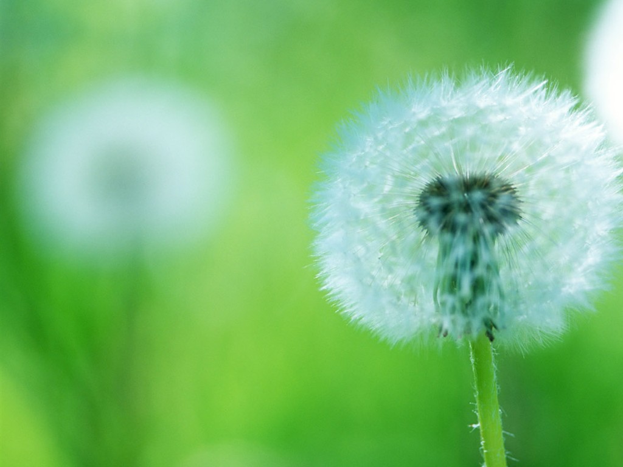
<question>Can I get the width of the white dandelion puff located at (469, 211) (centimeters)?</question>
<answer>4.1</answer>
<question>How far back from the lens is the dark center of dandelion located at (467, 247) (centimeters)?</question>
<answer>14.8</answer>
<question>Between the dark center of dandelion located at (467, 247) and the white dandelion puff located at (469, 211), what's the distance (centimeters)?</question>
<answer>0.5</answer>
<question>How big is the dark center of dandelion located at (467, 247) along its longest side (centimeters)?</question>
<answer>2.0</answer>
